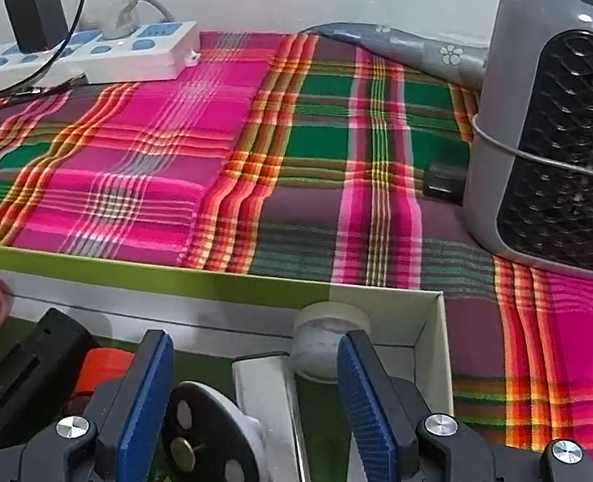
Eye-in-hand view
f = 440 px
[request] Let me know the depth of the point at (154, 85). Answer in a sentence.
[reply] In camera coordinates, the point at (154, 85) has a depth of 319 mm.
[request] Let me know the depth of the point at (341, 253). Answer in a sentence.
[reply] In camera coordinates, the point at (341, 253) has a depth of 197 mm.
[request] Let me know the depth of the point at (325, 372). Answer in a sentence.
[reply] In camera coordinates, the point at (325, 372) has a depth of 147 mm.
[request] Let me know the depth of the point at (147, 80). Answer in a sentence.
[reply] In camera coordinates, the point at (147, 80) has a depth of 327 mm.
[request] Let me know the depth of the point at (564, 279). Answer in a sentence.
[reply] In camera coordinates, the point at (564, 279) has a depth of 186 mm.
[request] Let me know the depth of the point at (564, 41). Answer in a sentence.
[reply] In camera coordinates, the point at (564, 41) has a depth of 117 mm.
